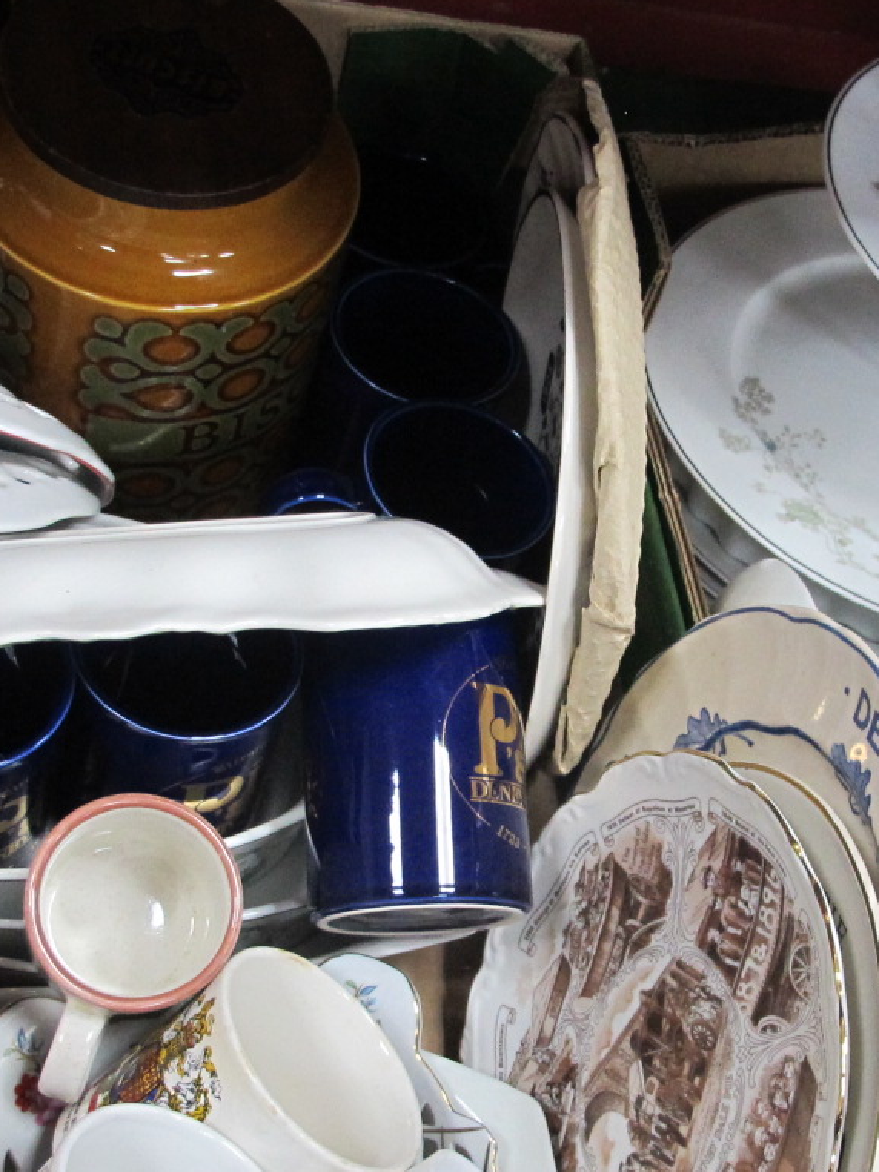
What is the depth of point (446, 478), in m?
0.843
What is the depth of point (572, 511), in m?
0.773
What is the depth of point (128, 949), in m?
0.732
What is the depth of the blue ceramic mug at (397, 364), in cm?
90.9
